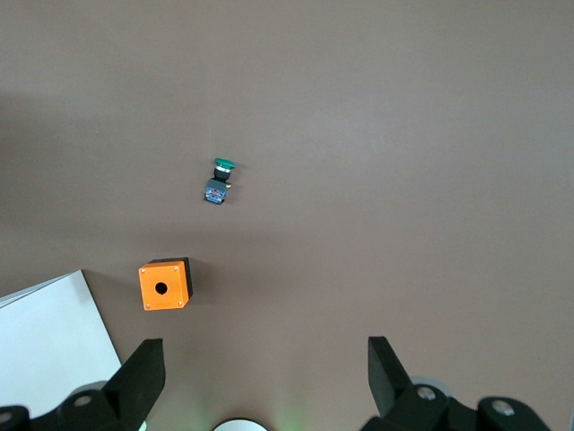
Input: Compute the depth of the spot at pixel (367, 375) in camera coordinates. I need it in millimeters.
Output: 701 millimeters.
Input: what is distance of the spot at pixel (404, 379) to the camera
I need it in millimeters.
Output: 115 millimeters.
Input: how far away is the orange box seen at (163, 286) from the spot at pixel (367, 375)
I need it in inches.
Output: 17.3 inches.
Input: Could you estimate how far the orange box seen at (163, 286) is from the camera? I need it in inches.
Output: 24.3 inches.
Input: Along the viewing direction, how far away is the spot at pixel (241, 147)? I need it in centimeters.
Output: 64.0 centimeters.
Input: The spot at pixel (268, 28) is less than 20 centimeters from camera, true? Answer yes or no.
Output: No.
